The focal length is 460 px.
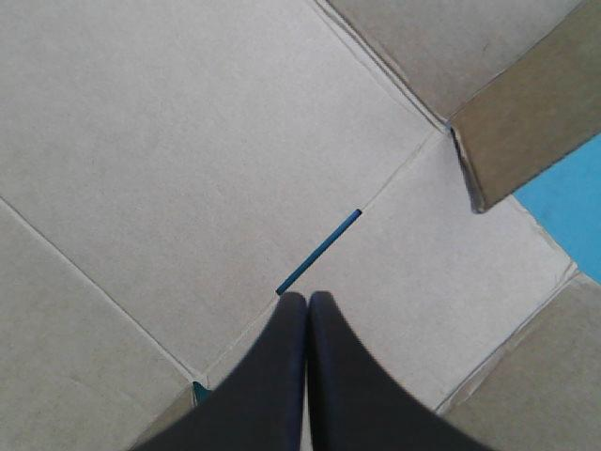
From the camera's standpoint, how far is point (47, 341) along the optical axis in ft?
0.768

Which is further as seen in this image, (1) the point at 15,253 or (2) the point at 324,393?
(1) the point at 15,253

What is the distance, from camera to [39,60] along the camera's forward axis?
0.722 feet

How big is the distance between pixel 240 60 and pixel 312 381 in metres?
0.167

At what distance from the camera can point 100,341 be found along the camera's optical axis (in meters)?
0.235

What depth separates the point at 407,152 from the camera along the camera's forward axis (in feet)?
0.758

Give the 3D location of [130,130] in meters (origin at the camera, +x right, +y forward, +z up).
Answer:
(-0.081, 0.225, 0.036)

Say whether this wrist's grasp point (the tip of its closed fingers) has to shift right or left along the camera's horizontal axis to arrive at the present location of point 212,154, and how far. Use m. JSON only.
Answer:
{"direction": "left", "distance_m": 0.044}

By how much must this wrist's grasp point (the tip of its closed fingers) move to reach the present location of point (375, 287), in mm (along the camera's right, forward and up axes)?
(37, 115, -10)

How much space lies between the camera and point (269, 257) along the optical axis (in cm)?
23.4

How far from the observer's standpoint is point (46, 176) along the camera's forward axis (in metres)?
0.226

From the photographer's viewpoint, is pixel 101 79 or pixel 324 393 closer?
pixel 324 393

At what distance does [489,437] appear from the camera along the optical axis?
240 mm

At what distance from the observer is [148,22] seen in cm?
21.9

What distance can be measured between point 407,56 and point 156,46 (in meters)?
0.120

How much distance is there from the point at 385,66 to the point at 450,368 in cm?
15.8

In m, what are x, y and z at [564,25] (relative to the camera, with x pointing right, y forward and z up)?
(0.124, 0.218, 0.083)

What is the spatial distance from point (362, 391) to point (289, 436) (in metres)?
0.017

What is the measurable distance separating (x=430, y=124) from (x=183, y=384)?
0.594ft

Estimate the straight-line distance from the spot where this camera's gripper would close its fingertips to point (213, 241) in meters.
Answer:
0.119

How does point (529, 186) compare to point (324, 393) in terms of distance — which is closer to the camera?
point (324, 393)

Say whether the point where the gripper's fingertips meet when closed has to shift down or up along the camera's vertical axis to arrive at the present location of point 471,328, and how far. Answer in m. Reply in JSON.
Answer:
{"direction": "down", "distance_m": 0.032}

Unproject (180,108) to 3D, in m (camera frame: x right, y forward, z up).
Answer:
(-0.057, 0.225, 0.046)

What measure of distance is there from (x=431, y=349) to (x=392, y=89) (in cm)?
13.4

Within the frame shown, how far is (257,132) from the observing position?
0.746 ft
